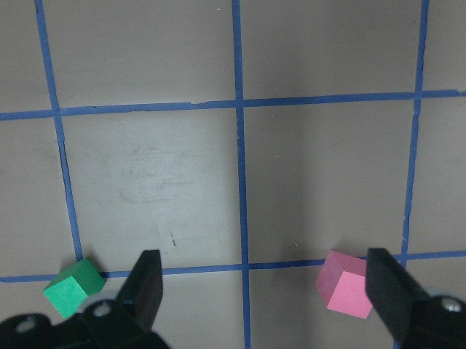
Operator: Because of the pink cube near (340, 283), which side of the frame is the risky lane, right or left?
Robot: right
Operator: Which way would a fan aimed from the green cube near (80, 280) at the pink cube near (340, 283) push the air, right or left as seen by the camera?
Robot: right
